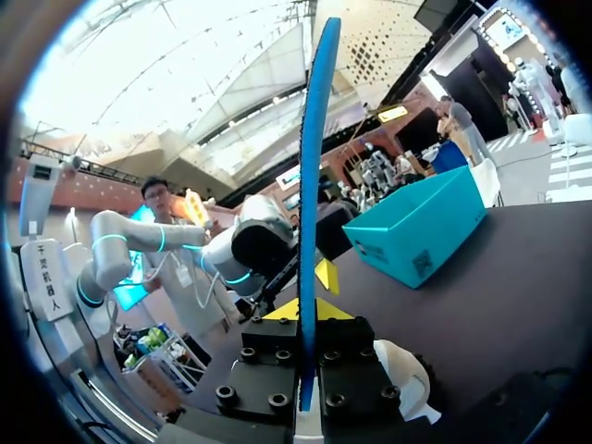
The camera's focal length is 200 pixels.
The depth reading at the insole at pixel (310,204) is 0.07 m.
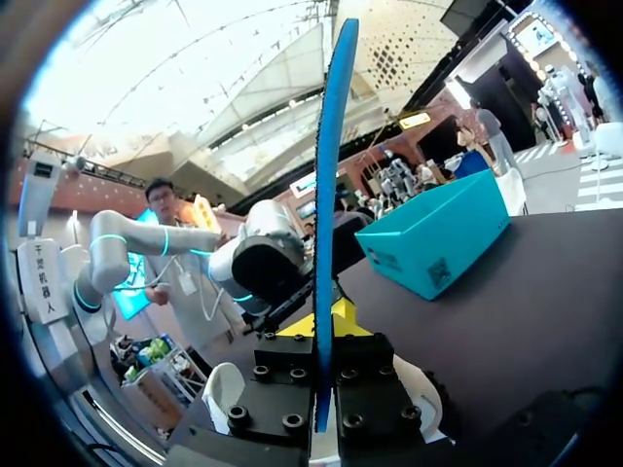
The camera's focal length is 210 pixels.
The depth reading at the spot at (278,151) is 6.77 m.
